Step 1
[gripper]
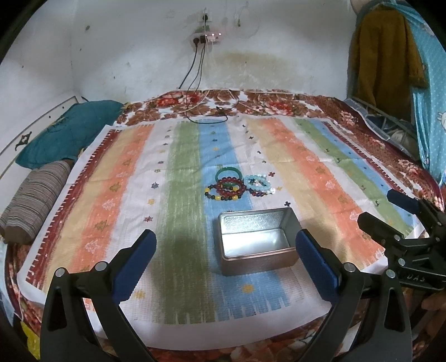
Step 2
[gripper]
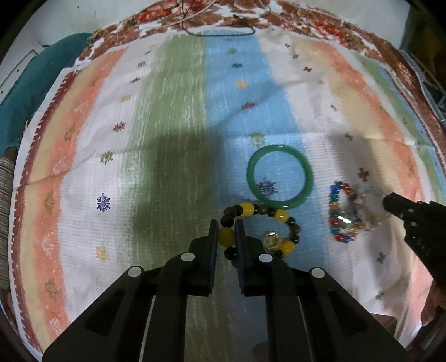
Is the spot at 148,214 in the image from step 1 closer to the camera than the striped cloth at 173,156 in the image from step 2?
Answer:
No.
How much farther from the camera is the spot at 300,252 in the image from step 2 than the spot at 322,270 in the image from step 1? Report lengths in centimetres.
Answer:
8.0
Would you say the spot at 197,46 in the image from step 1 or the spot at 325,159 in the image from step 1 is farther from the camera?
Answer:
spot at 197,46 in the image from step 1
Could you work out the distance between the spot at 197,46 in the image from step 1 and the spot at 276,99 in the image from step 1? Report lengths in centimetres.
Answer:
59.1
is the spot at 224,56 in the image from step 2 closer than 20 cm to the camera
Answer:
No.
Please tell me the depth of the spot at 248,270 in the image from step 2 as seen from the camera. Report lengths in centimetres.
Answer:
7.0
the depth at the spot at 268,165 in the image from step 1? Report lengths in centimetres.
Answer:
51.6
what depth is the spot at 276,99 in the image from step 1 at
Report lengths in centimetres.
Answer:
95.7
